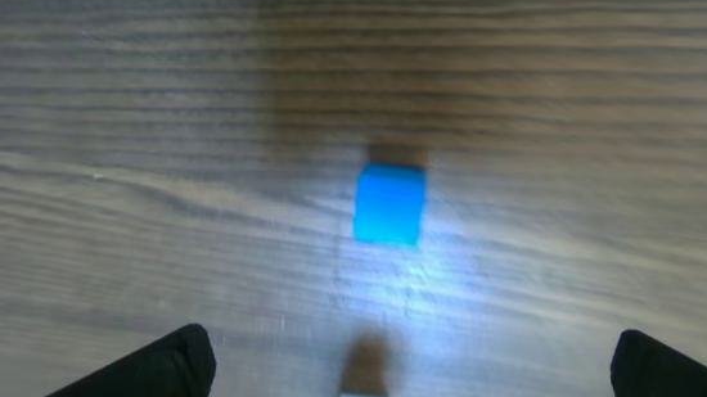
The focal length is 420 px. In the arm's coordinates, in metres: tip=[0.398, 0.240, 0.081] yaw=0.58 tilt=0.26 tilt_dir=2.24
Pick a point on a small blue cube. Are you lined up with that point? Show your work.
Small blue cube: at (390, 206)
Spot straight below the gripper: (417, 241)
Error right in the image ≈ -0.011 m
Error up in the image ≈ 0.022 m
Image right, in the arm's axes = (cos(yaw), sin(yaw)) = (cos(0.58), sin(0.58)) = (0.836, 0.548)
Image up, in the arm's axes = (-sin(yaw), cos(yaw)) = (-0.548, 0.836)
Move = error right * image right + error up * image up = -0.011 * (0.836, 0.548) + 0.022 * (-0.548, 0.836) = (-0.021, 0.012) m
New position = tip + move = (0.398, 0.240) + (-0.021, 0.012) = (0.377, 0.252) m
Distance to move = sqrt((-0.021)^2 + 0.012^2) = 0.024 m
Lined up (within 0.02 m)? 0.024 >= 0.02, so no
